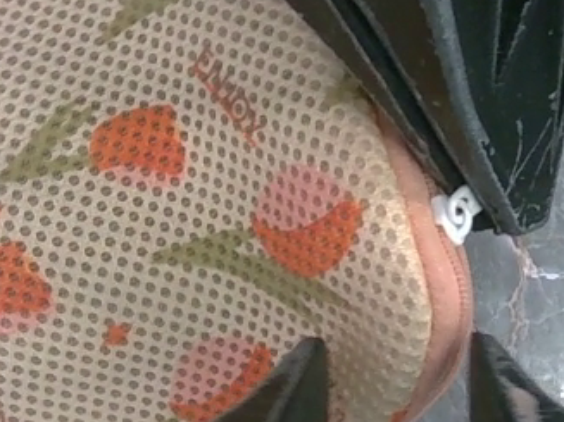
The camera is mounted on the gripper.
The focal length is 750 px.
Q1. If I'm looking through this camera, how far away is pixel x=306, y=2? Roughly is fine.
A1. 114mm

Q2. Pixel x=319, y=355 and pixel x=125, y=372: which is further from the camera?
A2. pixel x=125, y=372

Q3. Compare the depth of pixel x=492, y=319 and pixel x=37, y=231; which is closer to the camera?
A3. pixel x=37, y=231

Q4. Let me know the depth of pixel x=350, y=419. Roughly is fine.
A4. 150mm

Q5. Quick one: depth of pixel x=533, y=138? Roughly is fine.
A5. 134mm

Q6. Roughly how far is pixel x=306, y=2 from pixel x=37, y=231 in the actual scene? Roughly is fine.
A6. 87mm

